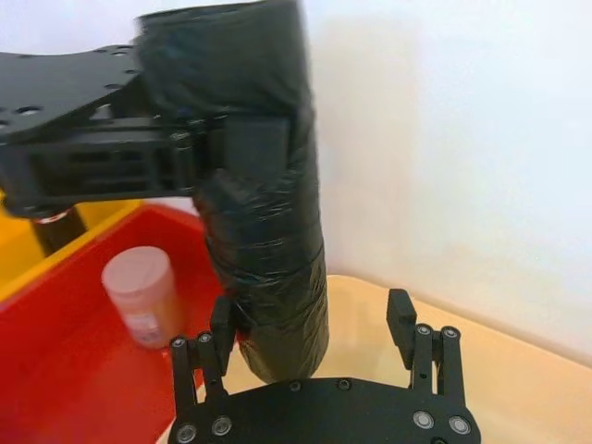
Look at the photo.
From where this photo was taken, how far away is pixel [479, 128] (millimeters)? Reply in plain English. Pixel [479, 128] lies at roughly 192 mm from the camera.
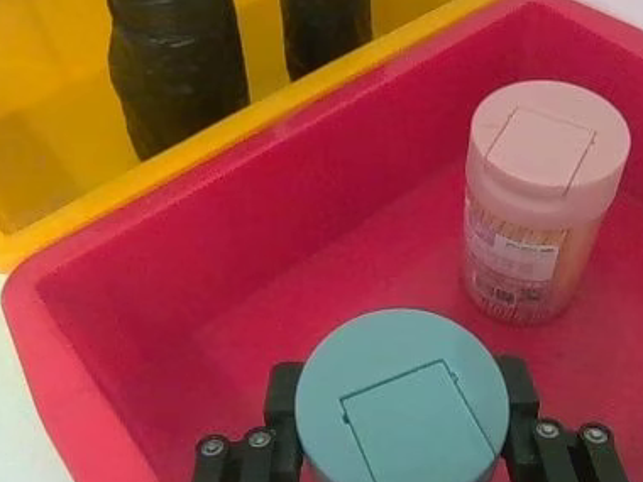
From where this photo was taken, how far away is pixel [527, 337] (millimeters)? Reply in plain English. Pixel [527, 337] lies at roughly 249 mm from the camera.
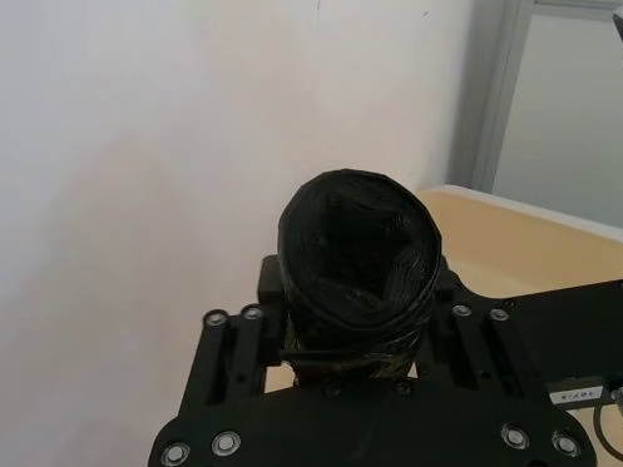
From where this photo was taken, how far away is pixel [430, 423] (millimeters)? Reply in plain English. Pixel [430, 423] lies at roughly 109 mm from the camera.
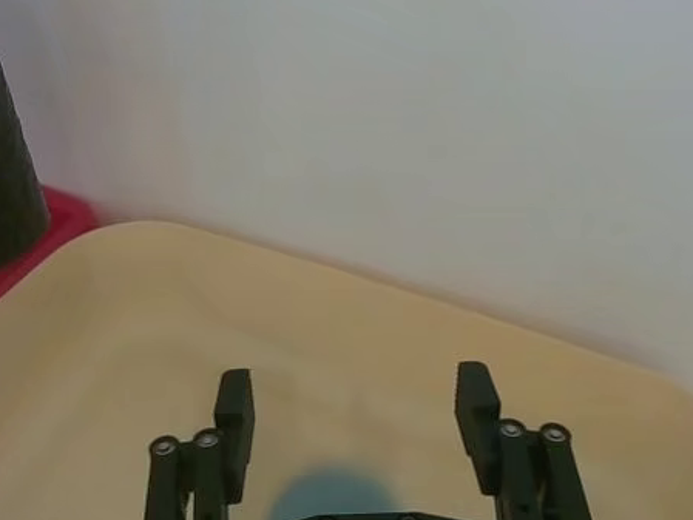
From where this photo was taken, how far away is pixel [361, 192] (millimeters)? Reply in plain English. Pixel [361, 192] lies at roughly 303 mm from the camera.
